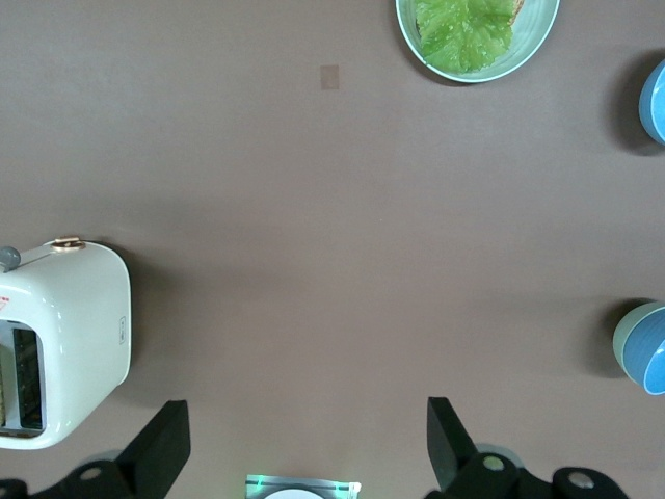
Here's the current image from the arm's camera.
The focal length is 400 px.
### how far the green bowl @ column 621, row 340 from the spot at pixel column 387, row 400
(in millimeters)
355 millimeters

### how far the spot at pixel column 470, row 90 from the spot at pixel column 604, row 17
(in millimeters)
185 millimeters

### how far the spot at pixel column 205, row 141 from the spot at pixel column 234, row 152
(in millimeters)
41 millimeters

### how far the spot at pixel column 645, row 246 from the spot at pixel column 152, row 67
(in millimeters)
731 millimeters

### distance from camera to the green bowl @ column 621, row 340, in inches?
22.6 inches

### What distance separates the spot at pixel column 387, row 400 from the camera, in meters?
0.645 meters

